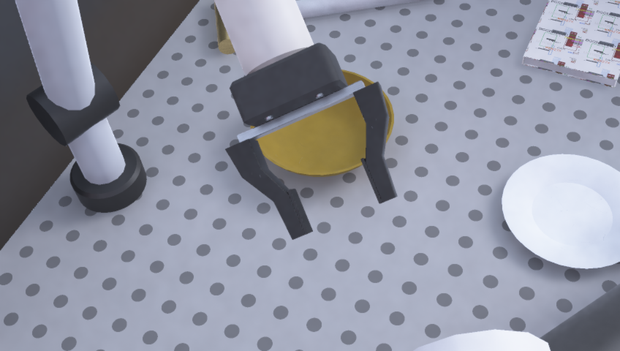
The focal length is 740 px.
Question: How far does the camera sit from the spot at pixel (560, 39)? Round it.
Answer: approximately 0.96 m

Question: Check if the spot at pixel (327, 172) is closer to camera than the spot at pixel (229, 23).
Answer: no

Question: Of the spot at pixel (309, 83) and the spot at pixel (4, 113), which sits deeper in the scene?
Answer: the spot at pixel (4, 113)

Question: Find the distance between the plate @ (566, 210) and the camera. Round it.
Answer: approximately 0.81 m

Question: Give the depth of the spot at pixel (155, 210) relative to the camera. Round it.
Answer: approximately 0.86 m

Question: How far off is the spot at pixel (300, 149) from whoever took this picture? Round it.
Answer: approximately 0.89 m

